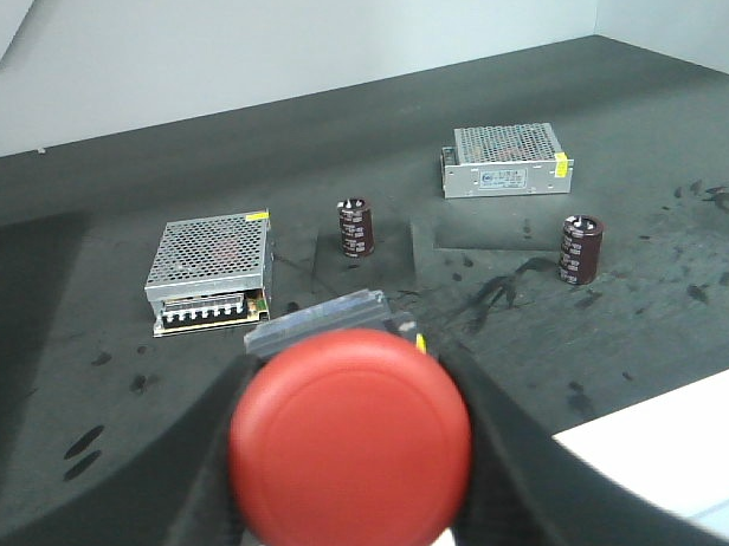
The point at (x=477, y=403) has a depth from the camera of 9.4 cm.
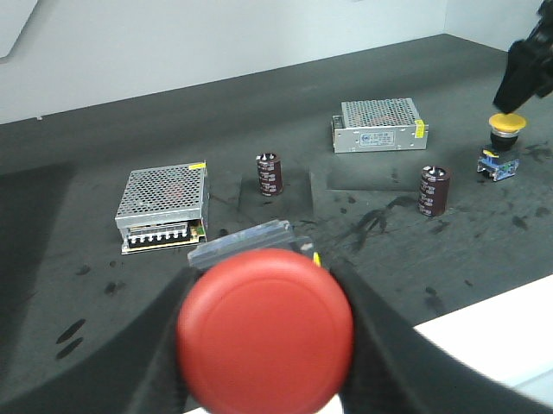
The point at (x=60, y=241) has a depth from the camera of 51.9 cm.
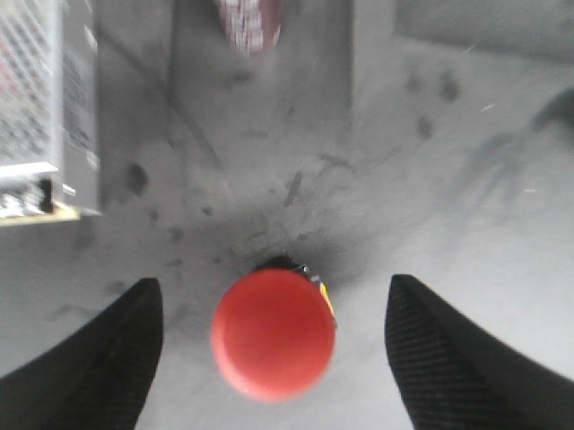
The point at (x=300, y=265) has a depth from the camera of 21.8 cm.
